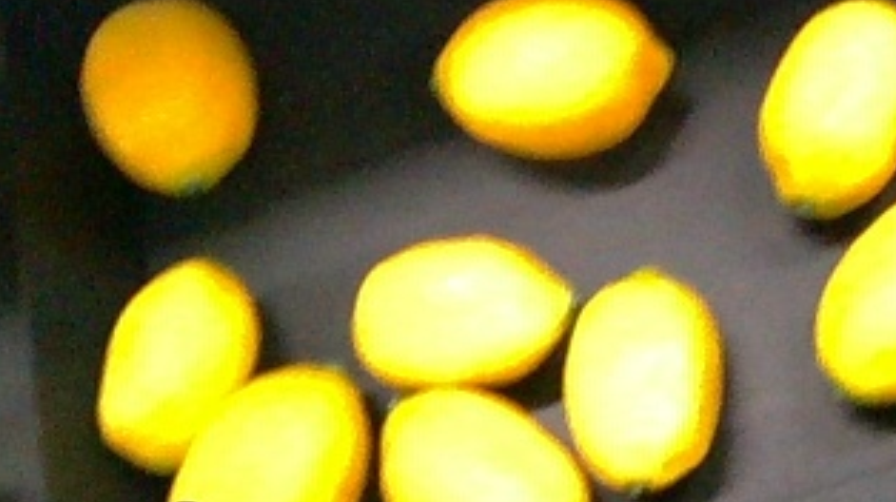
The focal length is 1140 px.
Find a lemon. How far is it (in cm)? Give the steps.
Location: (848, 86)
Opposite edges: (791, 209), (895, 2)
Apparent span = √((895 − 791)² + (209 − 2)²) = 232 px
Real span ≈ 8.1 cm
Distance from the camera = focal length × real span ÷ apparent span = 1140 × 8.1 ÷ 232 = 39.8 cm
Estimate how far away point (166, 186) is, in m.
0.475
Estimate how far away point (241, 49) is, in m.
0.495
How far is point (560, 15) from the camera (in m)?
0.426
